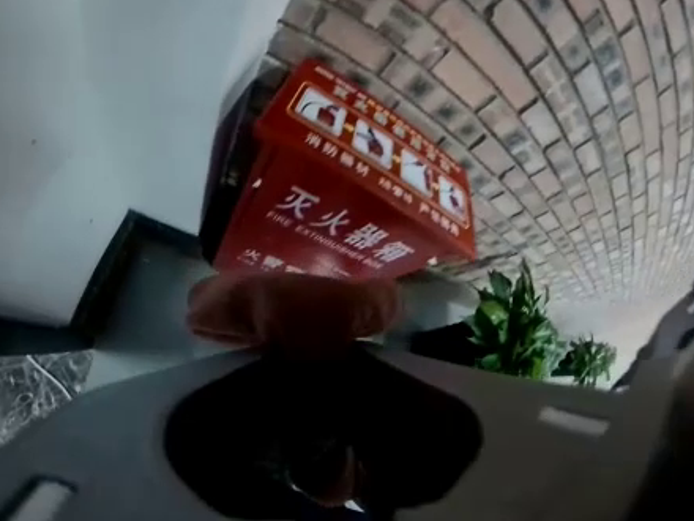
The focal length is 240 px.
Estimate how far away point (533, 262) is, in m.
0.770
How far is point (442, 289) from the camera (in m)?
1.102
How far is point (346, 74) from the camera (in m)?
0.360
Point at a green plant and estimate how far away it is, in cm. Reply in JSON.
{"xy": [521, 344], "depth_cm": 55.4}
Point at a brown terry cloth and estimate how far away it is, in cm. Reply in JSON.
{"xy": [286, 310], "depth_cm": 8.8}
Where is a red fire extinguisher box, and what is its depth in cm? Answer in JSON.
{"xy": [349, 193], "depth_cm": 29.0}
